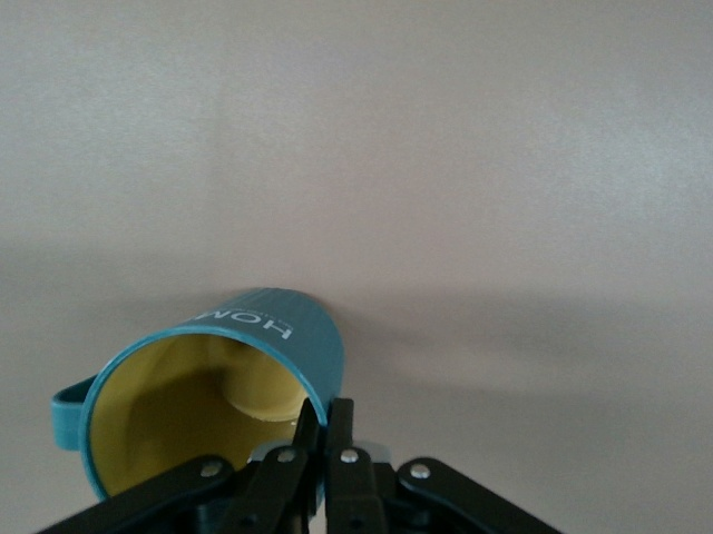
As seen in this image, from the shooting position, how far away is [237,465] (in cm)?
19.3

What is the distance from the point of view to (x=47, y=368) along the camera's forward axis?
0.24 metres

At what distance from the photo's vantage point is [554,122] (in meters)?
0.22

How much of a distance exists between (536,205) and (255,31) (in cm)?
17.1

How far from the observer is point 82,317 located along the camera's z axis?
235 mm

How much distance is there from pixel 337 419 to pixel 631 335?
19.0 cm

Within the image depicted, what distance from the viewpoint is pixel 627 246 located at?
9.22 inches

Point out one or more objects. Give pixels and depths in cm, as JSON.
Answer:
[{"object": "handle", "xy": [67, 413], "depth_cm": 15.5}, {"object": "cup", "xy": [212, 384], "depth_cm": 22.2}]

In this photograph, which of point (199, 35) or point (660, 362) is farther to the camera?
point (660, 362)

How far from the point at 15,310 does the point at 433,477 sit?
0.24 meters

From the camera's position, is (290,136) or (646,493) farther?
(646,493)

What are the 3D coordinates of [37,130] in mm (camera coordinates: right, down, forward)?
(-167, -72, 221)

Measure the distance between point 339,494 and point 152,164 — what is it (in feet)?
0.64

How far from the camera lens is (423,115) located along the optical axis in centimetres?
22.3

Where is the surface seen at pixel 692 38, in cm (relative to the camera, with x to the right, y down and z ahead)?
(17.1, -11.8, 22.0)

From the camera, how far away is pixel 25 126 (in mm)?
221

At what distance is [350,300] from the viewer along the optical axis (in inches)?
9.29
